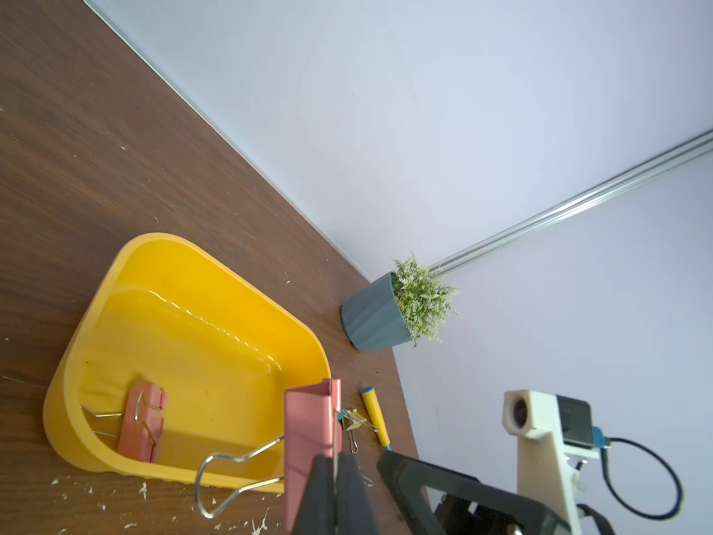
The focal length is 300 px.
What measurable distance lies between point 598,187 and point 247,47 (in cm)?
82.4

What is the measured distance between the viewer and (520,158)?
69.3cm

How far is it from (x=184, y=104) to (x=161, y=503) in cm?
45.8

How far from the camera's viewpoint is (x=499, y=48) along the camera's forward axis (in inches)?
20.51

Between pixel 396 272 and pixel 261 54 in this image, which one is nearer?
pixel 261 54

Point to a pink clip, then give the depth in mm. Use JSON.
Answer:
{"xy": [311, 431], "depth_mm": 106}

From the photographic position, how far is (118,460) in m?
0.14

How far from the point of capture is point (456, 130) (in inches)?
24.01

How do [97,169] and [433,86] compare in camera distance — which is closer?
[97,169]

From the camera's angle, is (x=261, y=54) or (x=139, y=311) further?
(x=261, y=54)

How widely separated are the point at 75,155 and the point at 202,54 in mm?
253

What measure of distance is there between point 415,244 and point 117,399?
726 mm

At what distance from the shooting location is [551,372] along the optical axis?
687mm

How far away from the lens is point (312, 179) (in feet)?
2.00

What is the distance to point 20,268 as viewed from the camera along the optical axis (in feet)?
0.61

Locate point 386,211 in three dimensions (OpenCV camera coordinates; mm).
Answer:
(66, -118, 720)

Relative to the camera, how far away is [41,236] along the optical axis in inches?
8.12

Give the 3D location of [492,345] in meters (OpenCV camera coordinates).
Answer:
(0.334, 0.185, 0.767)
